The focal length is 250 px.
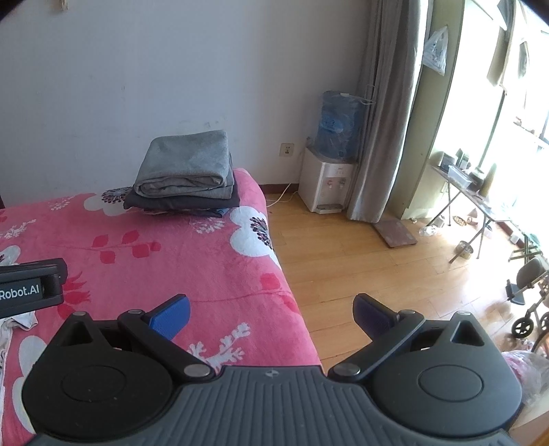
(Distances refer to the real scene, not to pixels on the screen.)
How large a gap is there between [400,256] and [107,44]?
1.930 m

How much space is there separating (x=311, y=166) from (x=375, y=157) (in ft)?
1.213

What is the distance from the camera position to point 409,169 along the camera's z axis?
4.652ft

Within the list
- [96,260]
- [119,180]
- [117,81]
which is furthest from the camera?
[119,180]

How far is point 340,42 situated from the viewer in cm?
110.8

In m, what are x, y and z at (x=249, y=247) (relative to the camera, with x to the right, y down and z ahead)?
(-0.045, 0.030, 0.503)

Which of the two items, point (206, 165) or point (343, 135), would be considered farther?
point (343, 135)

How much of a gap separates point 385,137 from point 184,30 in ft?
3.834

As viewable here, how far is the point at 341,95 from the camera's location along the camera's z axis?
3.823 feet

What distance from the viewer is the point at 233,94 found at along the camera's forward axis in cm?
120.5

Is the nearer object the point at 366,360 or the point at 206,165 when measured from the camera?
the point at 366,360

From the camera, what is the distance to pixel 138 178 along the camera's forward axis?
0.486 meters

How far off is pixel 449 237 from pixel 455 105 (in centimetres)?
91.2

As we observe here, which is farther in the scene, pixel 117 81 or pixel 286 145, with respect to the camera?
pixel 286 145

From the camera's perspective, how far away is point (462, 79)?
97.2 cm

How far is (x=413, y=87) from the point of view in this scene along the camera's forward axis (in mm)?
985

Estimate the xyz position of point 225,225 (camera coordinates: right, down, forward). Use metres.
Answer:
(-0.100, -0.013, 0.548)

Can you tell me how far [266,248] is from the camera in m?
0.525

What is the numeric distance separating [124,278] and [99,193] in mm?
348

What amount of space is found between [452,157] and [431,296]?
0.833 metres

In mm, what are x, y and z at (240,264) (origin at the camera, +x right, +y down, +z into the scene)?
(-59, 59, 466)

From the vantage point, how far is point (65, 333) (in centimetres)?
6.2

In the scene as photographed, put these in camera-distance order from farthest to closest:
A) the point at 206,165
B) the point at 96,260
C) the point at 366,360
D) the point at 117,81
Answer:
the point at 117,81
the point at 206,165
the point at 96,260
the point at 366,360
